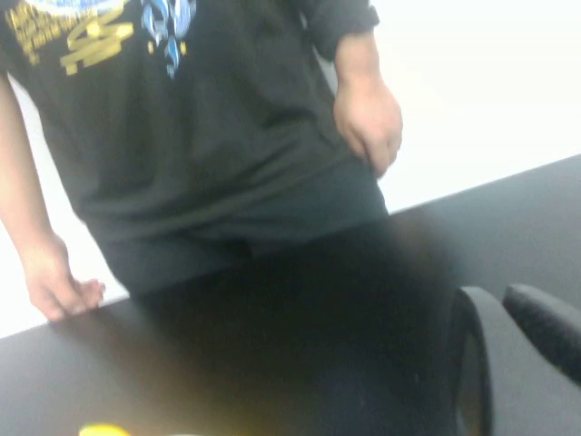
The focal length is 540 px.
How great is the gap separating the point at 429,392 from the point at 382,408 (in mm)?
30

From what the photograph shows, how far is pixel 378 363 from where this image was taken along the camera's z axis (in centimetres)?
36.8

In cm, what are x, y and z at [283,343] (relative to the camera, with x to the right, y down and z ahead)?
(0.1, 9.2, 41.8)

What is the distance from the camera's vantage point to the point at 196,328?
475mm

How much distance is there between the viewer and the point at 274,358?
407 millimetres

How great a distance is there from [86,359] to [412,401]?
29.9 centimetres

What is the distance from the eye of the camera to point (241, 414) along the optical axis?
0.37m

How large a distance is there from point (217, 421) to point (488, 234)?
25.8cm

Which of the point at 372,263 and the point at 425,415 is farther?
the point at 372,263

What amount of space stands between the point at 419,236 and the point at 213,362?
206 mm

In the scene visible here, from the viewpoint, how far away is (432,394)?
1.091ft

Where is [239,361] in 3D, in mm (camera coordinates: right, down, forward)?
(-33, 105, 418)

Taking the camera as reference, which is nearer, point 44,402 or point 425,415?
point 425,415

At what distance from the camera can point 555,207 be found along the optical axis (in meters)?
0.45

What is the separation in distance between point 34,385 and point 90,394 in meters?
0.07

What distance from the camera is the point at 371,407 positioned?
339 millimetres

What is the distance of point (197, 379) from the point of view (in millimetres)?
417

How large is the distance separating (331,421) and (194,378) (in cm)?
12.6

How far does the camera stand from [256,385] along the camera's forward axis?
38.9 cm

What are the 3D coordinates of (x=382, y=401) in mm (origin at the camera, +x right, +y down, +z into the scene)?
(62, 110, 340)

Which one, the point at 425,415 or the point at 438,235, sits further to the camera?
the point at 438,235
